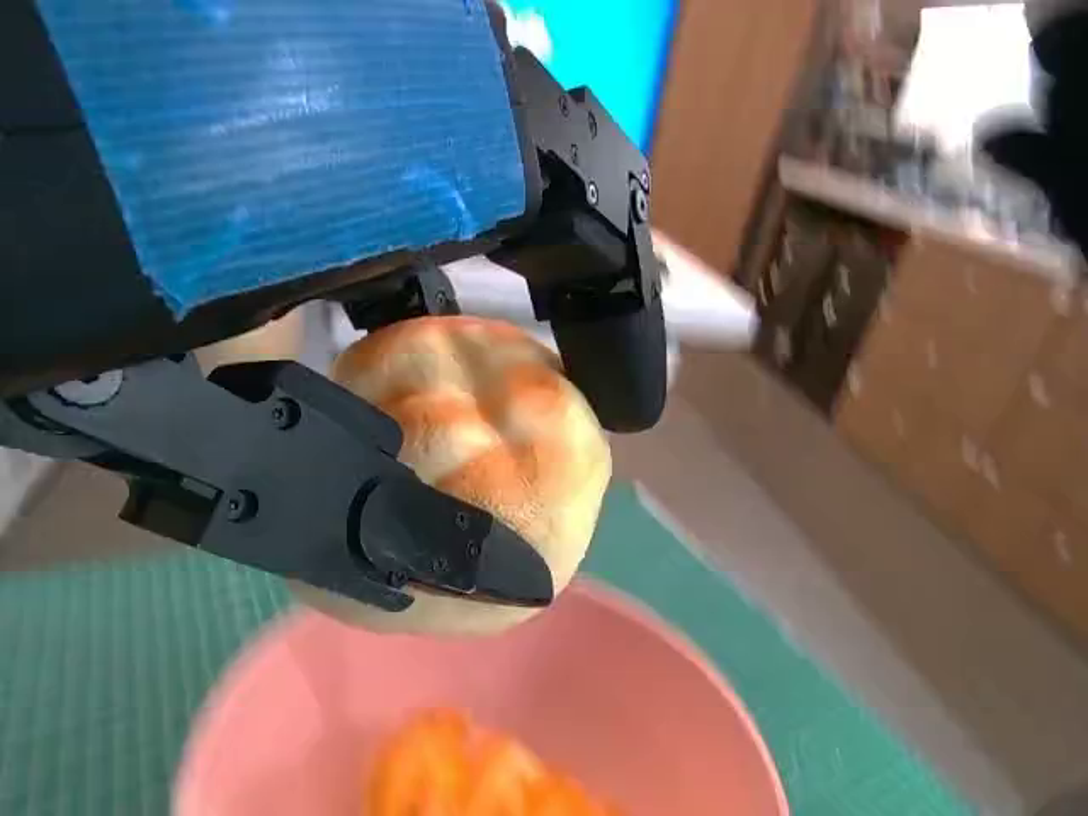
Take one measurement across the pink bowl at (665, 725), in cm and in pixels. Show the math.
Physical size ≈ 19.6 cm
Edges: (211, 698), (736, 698)
Size in pixels = 736 - 211 = 525 px
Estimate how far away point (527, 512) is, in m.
0.14
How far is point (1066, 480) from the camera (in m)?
1.88
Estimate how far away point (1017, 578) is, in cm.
197.4
